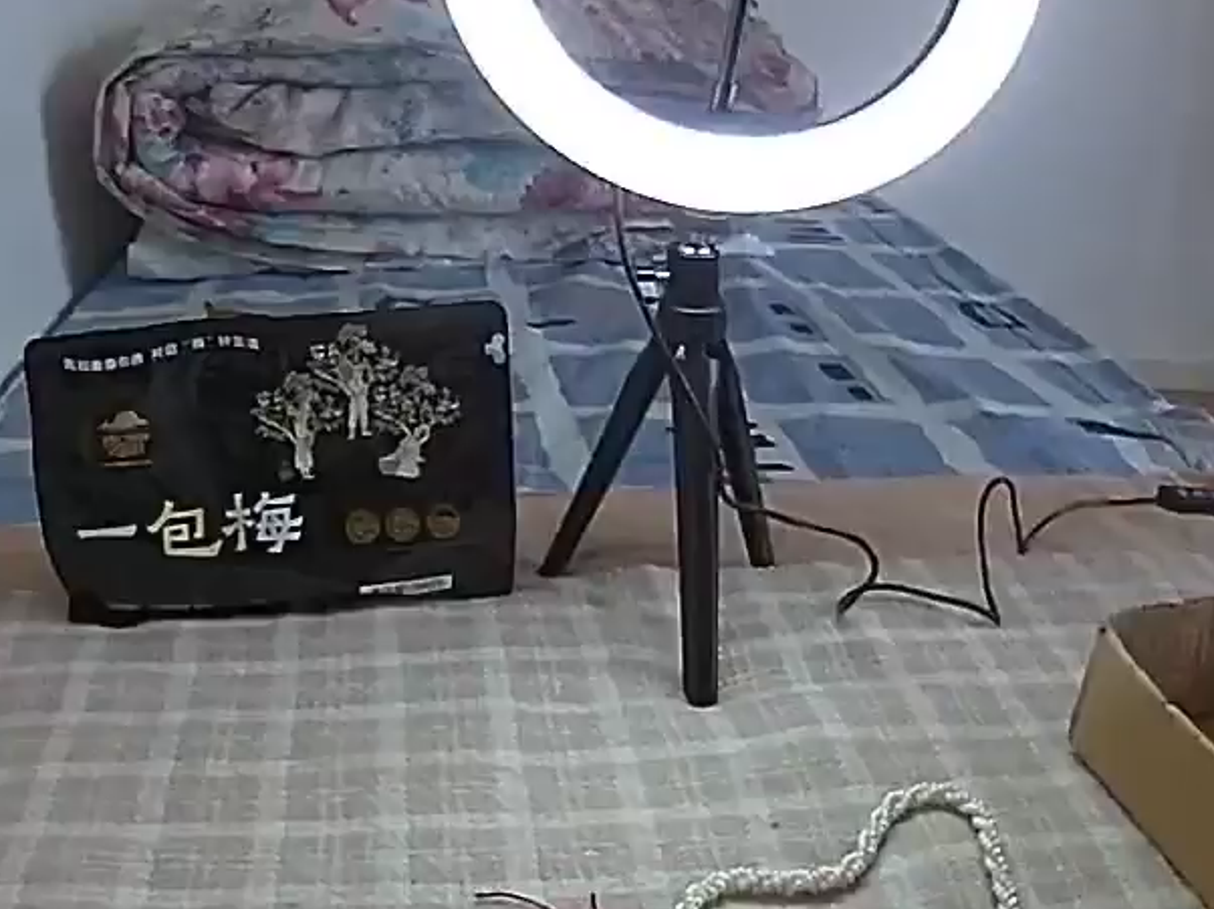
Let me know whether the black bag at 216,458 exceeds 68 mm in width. yes
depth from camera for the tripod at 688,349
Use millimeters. 552
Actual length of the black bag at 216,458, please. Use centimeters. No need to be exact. 24
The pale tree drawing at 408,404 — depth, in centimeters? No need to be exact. 59
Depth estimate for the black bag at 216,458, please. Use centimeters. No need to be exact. 59
